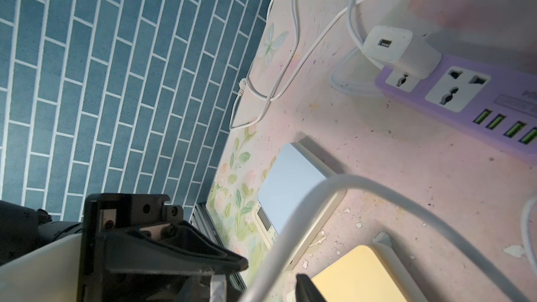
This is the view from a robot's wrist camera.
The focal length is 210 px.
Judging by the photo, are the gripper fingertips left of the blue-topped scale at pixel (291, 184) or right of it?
left
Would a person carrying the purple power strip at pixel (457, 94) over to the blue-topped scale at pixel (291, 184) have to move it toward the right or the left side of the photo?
left
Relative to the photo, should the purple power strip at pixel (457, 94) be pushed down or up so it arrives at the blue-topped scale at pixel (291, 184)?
down
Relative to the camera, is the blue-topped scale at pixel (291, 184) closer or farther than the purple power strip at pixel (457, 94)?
farther
